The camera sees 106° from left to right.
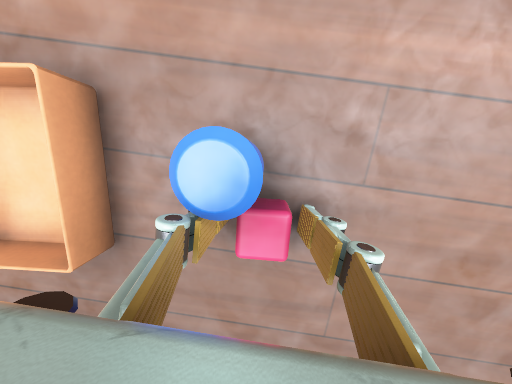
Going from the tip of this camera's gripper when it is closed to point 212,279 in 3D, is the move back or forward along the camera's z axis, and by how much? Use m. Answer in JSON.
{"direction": "forward", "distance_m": 0.042}

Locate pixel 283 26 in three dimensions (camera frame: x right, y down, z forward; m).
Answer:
(0.026, -0.156, 0.182)

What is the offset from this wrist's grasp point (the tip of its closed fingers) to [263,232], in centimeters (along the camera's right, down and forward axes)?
(-0.3, 0.8, -2.7)

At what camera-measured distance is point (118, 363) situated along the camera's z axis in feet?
0.07

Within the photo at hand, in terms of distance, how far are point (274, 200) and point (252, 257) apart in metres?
0.06

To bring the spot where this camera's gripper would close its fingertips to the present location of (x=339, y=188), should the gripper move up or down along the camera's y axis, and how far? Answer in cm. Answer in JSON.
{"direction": "up", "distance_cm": 3.1}

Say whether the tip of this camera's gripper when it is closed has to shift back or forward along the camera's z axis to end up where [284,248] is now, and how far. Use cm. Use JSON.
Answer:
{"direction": "back", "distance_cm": 2.5}

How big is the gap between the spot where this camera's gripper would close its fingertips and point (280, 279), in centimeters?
9.0

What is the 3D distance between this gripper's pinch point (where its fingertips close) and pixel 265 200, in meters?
0.02

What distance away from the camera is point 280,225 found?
0.17 m

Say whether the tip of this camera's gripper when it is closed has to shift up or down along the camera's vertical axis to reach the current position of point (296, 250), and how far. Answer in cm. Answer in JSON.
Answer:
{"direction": "down", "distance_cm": 4.1}

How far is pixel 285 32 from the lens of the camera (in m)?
0.18

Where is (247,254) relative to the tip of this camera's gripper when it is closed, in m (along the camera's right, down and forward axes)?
(-0.017, 0.029, -0.022)

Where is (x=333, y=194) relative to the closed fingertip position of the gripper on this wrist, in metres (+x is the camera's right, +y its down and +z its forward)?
(0.076, -0.025, 0.014)

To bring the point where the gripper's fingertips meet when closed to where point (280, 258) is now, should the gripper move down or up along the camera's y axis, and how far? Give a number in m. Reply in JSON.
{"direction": "down", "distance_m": 0.033}

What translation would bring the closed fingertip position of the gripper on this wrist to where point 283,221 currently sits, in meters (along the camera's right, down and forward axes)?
(0.015, -0.002, -0.030)

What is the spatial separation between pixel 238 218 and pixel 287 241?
0.05 m

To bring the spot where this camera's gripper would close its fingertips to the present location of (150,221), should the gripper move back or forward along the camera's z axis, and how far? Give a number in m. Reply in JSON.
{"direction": "forward", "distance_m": 0.030}

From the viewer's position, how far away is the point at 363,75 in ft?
0.61
